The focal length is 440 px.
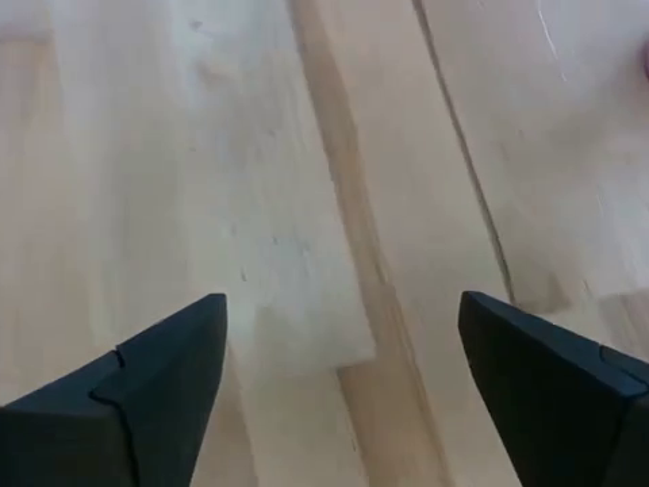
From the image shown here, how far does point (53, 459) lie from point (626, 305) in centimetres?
15.0

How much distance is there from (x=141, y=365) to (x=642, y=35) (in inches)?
7.18

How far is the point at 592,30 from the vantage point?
5.95 inches

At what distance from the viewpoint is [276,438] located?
0.433ft

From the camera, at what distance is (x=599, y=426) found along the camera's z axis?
0.213 feet

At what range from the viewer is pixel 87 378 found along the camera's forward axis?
0.211 feet

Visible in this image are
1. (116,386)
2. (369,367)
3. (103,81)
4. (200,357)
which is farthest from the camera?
(103,81)

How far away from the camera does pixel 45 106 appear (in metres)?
0.155

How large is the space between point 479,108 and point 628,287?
7.2cm

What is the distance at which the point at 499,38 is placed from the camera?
0.152 metres

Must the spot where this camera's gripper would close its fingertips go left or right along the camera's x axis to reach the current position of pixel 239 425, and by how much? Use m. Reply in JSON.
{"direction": "left", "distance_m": 0.033}

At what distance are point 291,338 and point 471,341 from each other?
56 millimetres

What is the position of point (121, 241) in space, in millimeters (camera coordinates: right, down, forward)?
(-68, -1, 145)

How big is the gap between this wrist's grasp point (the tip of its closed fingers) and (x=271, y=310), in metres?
0.038

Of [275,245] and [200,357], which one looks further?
[275,245]

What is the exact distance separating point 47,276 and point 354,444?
4.46 inches

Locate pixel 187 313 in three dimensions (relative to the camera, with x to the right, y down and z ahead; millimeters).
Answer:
(-29, 15, 92)

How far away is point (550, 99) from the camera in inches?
5.80

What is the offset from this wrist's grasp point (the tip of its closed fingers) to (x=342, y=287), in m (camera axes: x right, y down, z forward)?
(-0.002, -0.004, 0.030)

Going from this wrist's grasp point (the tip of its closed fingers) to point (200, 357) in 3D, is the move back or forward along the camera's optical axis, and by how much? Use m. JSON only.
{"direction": "back", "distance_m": 0.023}

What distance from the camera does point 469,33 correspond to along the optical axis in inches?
6.02

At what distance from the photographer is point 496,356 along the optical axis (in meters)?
0.091

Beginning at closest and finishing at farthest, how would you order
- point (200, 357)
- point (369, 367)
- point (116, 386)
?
point (116, 386)
point (200, 357)
point (369, 367)

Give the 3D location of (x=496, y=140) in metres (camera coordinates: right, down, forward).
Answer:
(0.057, -0.034, 0.146)

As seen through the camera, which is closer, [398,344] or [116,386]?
[116,386]

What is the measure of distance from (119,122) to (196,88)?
3.0 cm

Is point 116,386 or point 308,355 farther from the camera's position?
point 308,355
